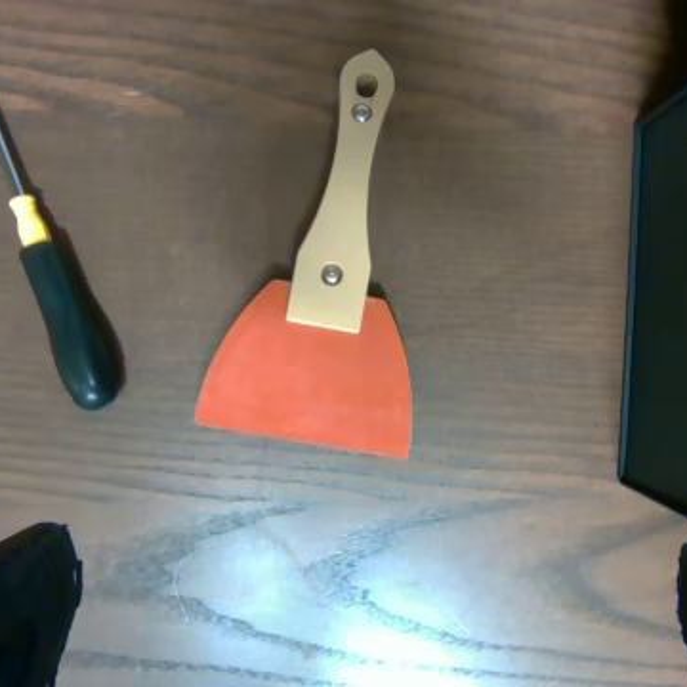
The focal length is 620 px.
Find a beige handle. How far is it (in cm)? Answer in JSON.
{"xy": [333, 256], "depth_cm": 27.8}
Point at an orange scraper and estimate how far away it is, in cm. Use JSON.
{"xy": [308, 382], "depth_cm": 27.9}
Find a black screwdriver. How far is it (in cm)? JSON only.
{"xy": [79, 331], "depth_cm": 26.6}
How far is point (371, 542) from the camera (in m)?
0.295
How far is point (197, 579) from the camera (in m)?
0.288
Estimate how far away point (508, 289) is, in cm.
30.1
